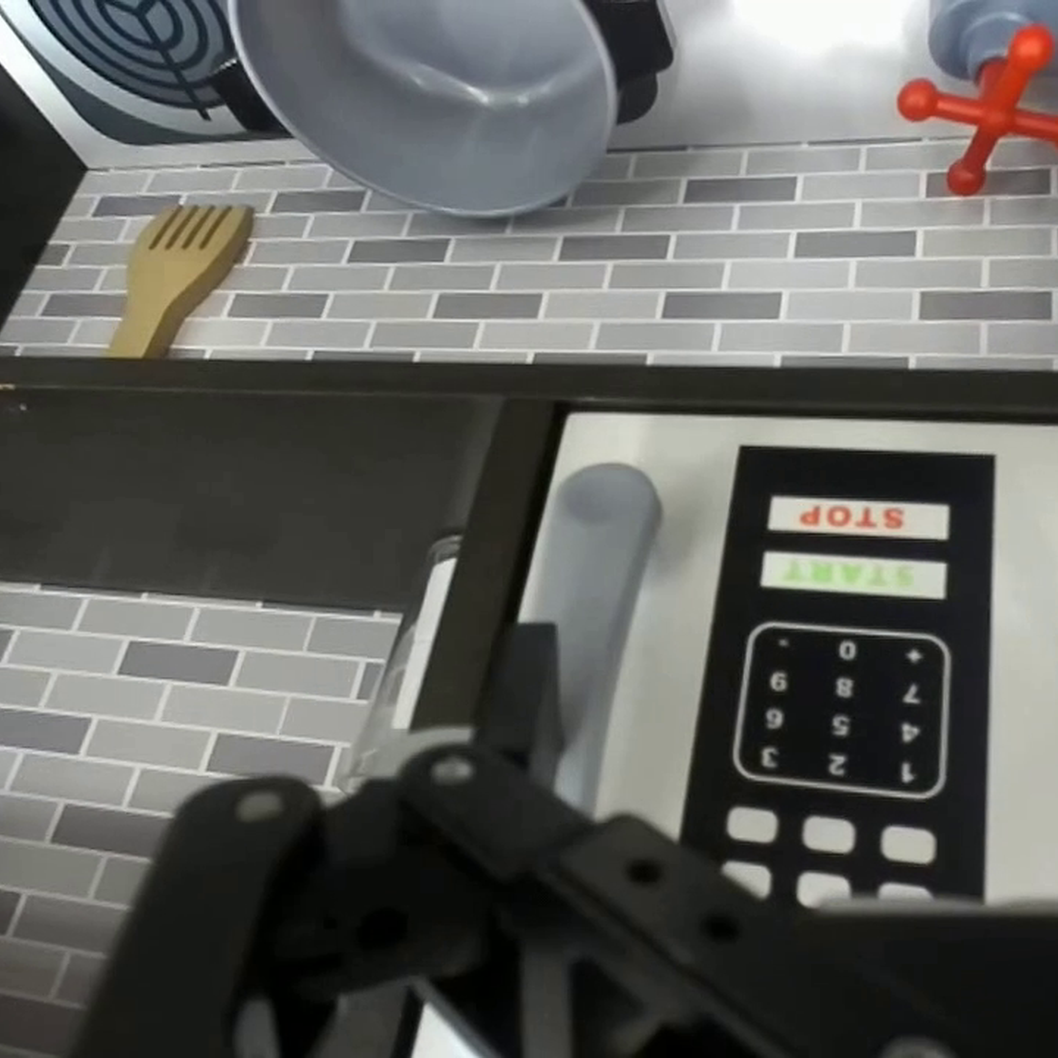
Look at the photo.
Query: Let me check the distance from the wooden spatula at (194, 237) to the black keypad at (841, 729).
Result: Straight line: 39.0 centimetres.
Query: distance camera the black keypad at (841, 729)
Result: It's 18.1 centimetres away.
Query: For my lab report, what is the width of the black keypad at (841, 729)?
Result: Around 3.5 centimetres across.
